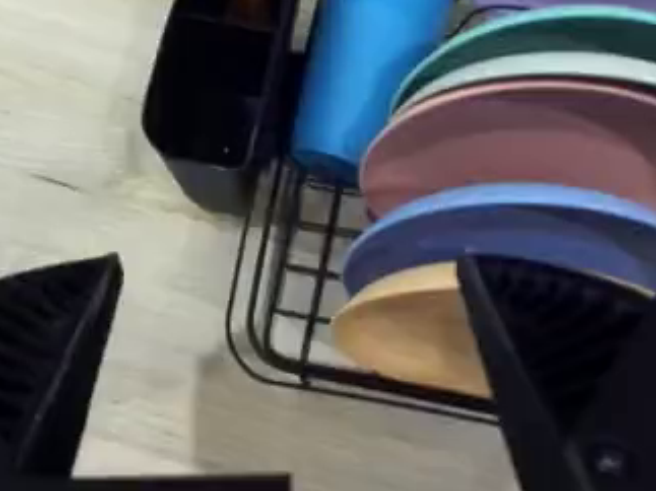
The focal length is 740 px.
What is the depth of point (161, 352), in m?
0.434
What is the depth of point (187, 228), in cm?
45.4
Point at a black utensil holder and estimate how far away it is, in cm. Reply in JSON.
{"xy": [222, 98], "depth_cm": 45.3}
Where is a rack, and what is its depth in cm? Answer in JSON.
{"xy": [303, 222], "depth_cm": 45.3}
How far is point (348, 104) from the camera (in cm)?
39.4
